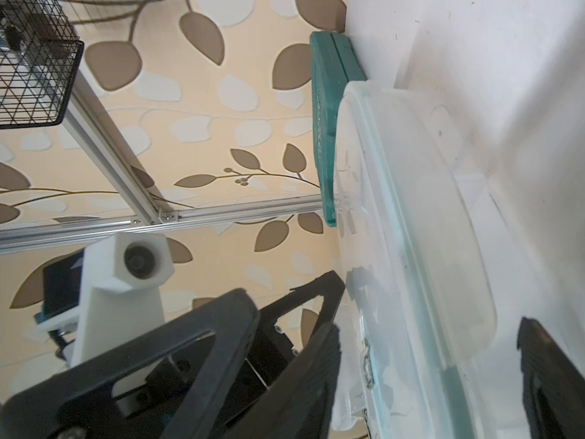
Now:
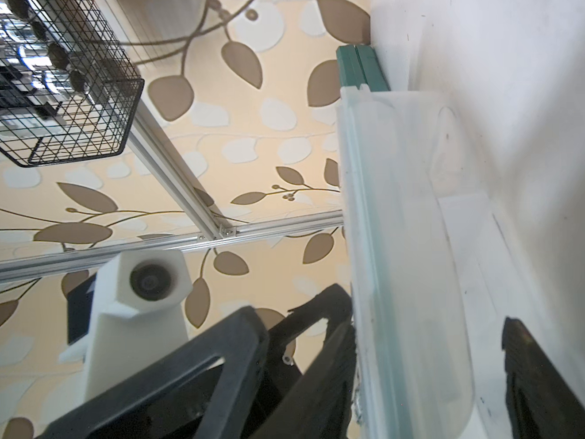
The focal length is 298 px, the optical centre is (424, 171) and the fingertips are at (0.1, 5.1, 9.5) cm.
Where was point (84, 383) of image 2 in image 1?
[79, 347]
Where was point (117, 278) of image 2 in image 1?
[113, 255]
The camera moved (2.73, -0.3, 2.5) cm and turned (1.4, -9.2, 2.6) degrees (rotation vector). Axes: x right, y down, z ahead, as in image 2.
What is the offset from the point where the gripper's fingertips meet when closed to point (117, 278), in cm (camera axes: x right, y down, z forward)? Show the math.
In image 1: (113, 255)
Lens distortion: small
Without the rotation = (113, 255) rotated by (-1.4, 9.2, -2.6) degrees = (201, 262)
Disparity in x = 201 - 117 = 84 px
Pixels from centre = 201 - 424 = -223 px
Depth = (focal length × move right - pixels from centre × move ahead) / disparity = (298 × 2.73 - (-223) × 2.5) / 84 = (813.54 - (-557.5)) / 84 = 1371.04 / 84 = 16.3 cm
Right of the camera ≈ -16.9 cm
Down from the camera ≈ 5.5 cm
From the fingertips = (right, down, depth) - fingertips = (-16.9, 5.5, 16.3) - (0.1, 5.1, 9.5) = (-17.0, 0.4, 6.8) cm
Between the fingers? no
